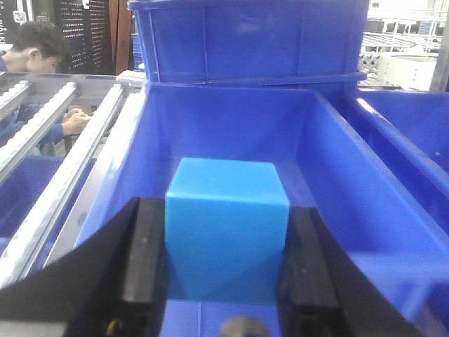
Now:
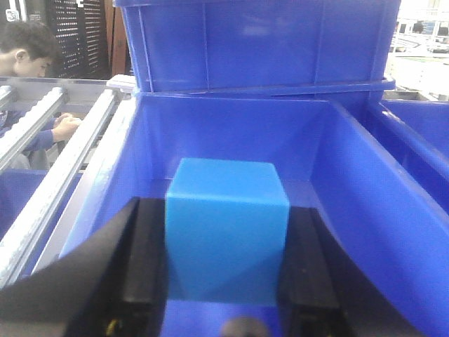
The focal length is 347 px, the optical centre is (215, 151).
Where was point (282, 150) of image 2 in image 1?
[271, 133]
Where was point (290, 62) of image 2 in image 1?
[277, 56]
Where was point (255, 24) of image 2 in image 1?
[247, 24]
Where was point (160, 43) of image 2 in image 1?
[166, 40]
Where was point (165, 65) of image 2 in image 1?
[171, 59]
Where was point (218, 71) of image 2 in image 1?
[216, 64]
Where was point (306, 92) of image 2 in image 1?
[292, 82]
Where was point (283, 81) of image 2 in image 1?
[271, 73]
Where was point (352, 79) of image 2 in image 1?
[331, 71]
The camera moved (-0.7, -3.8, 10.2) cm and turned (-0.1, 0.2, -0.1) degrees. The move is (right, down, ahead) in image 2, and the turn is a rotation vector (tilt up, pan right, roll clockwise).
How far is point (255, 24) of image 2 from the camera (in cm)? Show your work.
Match in image 1: (247, 24)
Lens distortion: small
Without the rotation = (247, 24) rotated by (0.1, -0.2, 0.1) degrees = (246, 23)
Disparity in x = 246 - 255 = -9 px, too small to triangulate
Estimated depth ≈ 56.6 cm
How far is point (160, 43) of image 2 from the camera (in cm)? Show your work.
Match in image 1: (166, 40)
Lens distortion: small
Without the rotation = (166, 40) rotated by (0.1, -0.2, 0.1) degrees = (165, 39)
Disparity in x = 165 - 160 = 5 px, too small to triangulate
Estimated depth ≈ 56.8 cm
